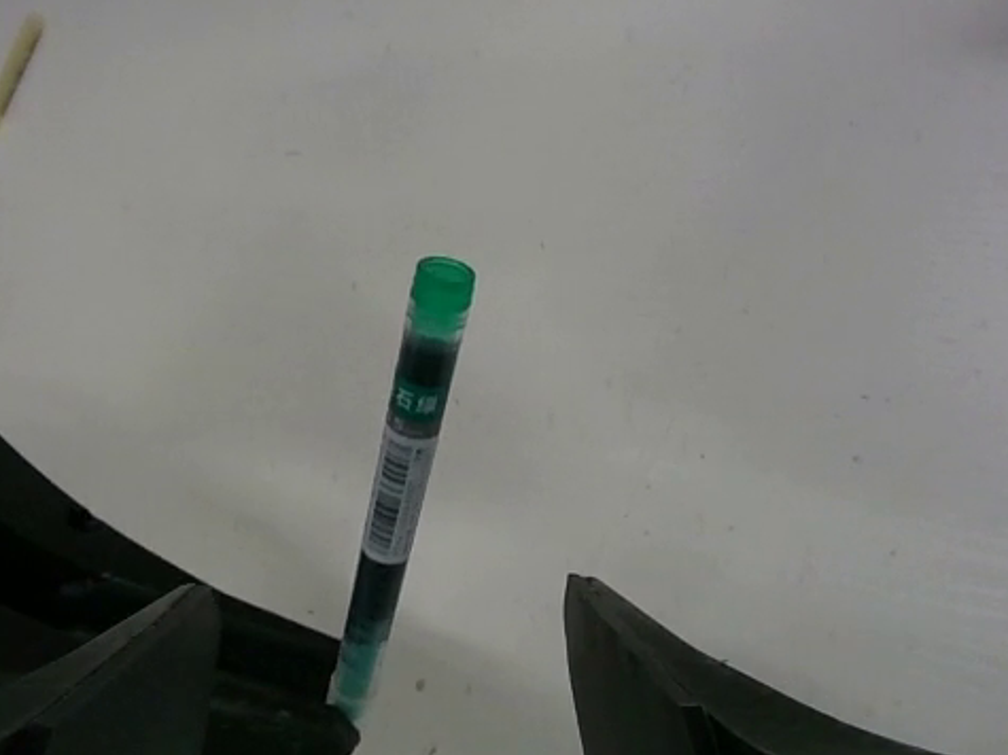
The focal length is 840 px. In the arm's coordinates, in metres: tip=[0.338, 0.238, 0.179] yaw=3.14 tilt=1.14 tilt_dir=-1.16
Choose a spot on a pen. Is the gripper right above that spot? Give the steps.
Pen: pixel (412, 452)
Where the gripper would land: (719, 588)
Gap right in the picture ≈ 0.010 m (measured parallel to the ground, though from here the point appears left of the landing spot)
Gap up in the picture ≈ 0.024 m
Picture right, in the arm's axes = (cos(yaw), sin(yaw)) = (cos(3.14), sin(3.14)) = (-1.000, 0.002)
Picture up, in the arm's axes = (-sin(yaw), cos(yaw)) = (-0.002, -1.000)
Move = gap right × picture right + gap up × picture up = 0.010 × (-1.000, 0.002) + 0.024 × (-0.002, -1.000) = (-0.010, -0.024) m
New position = tip + move = (0.338, 0.238) + (-0.010, -0.024) = (0.328, 0.214) m
Length of the move = √((-0.010)² + (-0.024)²) = 0.026 m
Lined up (within 0.02 m)? 0.026 ≥ 0.02, so no
